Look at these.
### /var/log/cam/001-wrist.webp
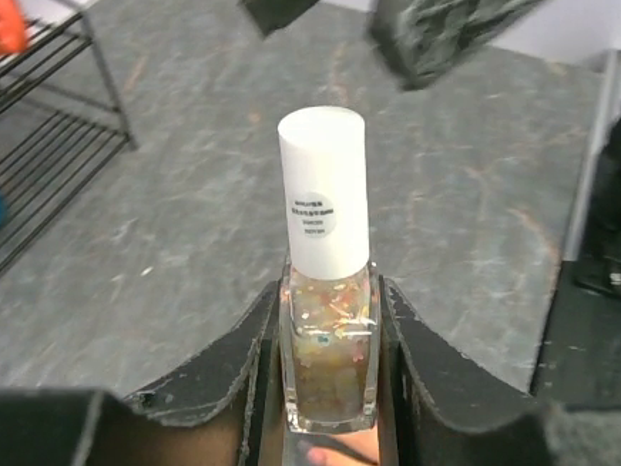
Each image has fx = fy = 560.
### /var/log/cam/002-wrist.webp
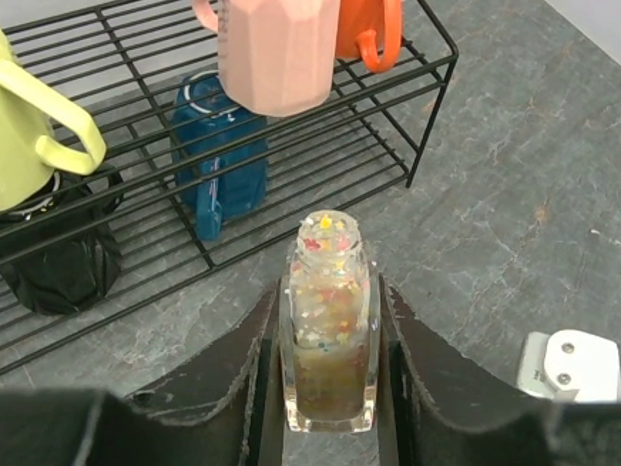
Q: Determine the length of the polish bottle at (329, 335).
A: 51 mm.
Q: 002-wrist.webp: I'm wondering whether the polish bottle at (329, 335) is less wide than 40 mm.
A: Yes.
